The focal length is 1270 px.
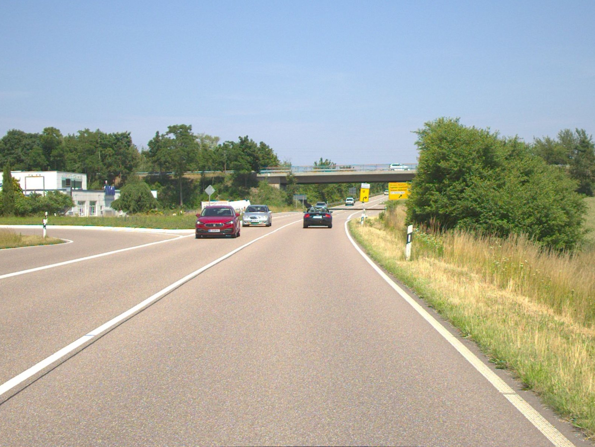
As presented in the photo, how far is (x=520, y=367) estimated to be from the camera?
11.5 metres

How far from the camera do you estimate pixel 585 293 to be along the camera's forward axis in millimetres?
19605

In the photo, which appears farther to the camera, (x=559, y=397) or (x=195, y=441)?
(x=559, y=397)

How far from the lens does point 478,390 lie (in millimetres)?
10362

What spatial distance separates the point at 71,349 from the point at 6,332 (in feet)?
6.67

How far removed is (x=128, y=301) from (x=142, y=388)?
881cm

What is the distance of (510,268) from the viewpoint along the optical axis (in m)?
26.9

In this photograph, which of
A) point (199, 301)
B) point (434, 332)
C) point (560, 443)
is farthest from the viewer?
point (199, 301)

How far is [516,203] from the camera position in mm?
52164

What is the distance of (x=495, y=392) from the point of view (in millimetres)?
10326

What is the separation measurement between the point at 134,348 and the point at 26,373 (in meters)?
2.17

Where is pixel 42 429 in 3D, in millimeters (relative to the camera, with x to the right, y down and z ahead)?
(-1702, 1368, 8544)

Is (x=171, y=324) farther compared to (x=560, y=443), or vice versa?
(x=171, y=324)

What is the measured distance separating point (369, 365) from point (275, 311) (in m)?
5.87

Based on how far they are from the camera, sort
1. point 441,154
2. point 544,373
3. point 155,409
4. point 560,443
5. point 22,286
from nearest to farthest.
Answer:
point 560,443 < point 155,409 < point 544,373 < point 22,286 < point 441,154

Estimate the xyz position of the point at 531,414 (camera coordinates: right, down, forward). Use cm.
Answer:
(171, 137, 926)

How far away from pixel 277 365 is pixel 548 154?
4860 centimetres

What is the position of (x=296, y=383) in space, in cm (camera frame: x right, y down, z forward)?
(-1, 134, 1075)

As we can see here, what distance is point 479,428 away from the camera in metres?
8.71

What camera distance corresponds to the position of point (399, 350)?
13.2 metres

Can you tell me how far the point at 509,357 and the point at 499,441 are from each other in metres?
4.02

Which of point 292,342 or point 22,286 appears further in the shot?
point 22,286

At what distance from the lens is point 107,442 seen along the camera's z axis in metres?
8.08
